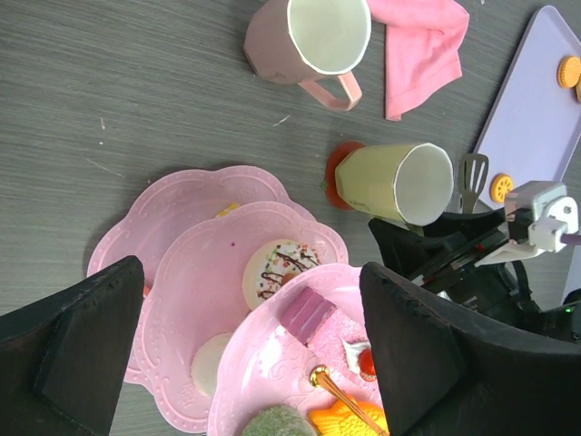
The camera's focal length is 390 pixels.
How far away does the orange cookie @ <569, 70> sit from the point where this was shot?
62.2 cm

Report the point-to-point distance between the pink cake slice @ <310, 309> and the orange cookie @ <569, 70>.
69.0 cm

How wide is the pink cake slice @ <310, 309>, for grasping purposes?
2.0 cm

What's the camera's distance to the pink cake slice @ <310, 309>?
21.1 cm

